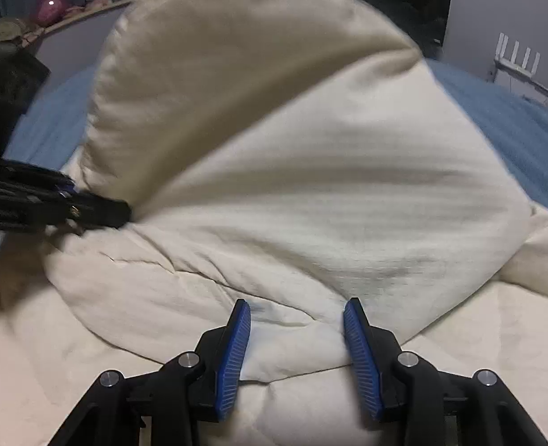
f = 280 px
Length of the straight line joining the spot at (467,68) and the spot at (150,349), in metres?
1.706
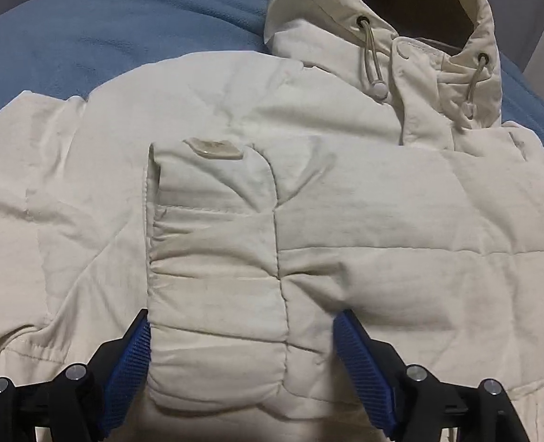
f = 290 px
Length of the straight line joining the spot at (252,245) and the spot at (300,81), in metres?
0.147
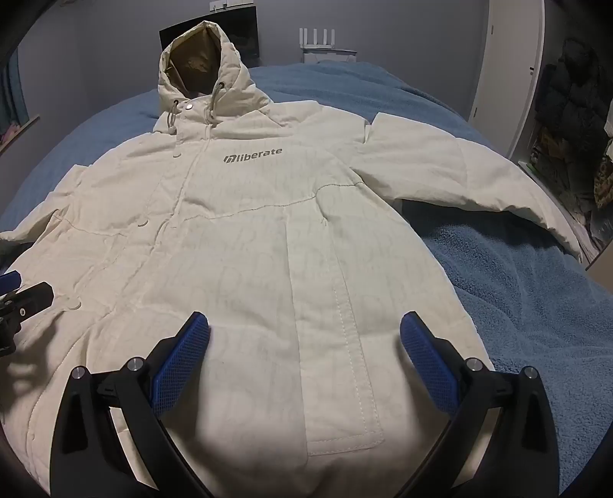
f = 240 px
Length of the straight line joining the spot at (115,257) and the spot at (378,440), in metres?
0.287
